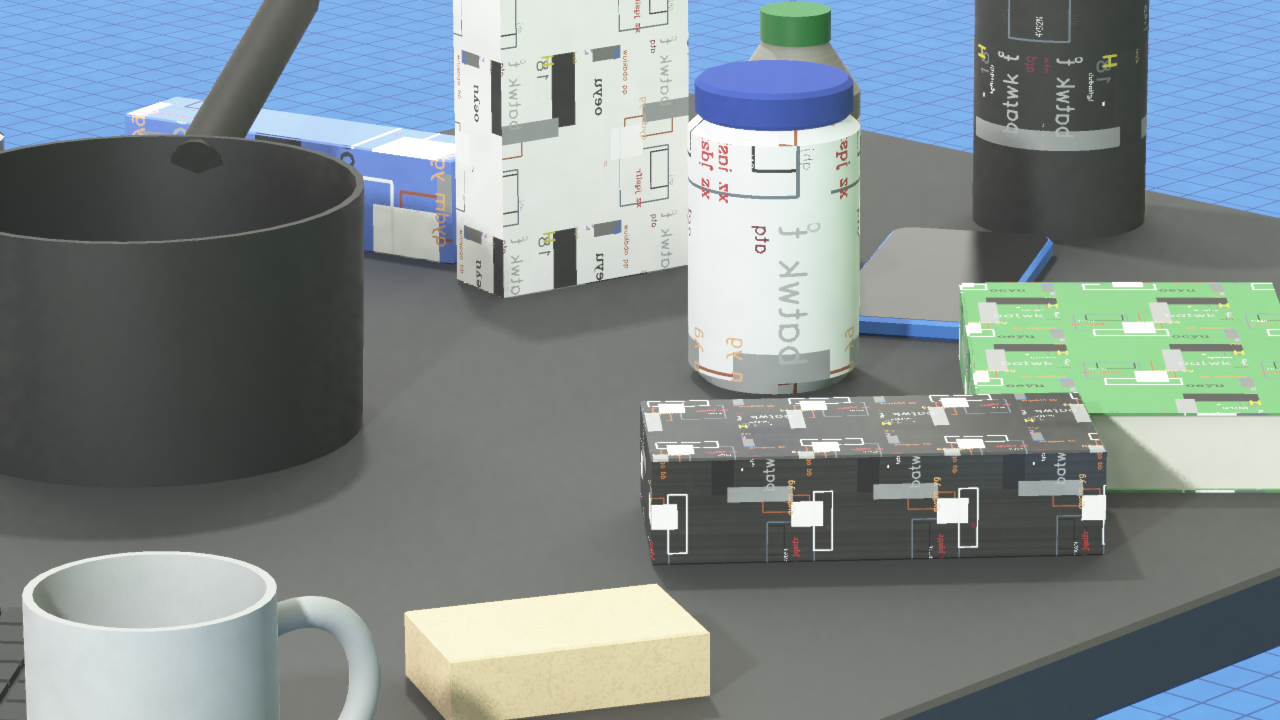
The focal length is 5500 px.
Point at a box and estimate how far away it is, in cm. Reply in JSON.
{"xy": [557, 654], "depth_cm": 180.7}
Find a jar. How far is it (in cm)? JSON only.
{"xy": [773, 227], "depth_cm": 214.6}
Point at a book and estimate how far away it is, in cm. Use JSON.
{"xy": [1143, 373], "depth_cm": 208.6}
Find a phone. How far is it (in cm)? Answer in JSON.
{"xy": [934, 275], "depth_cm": 231.0}
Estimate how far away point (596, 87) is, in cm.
230.9
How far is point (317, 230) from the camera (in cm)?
206.5
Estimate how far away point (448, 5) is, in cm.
630.7
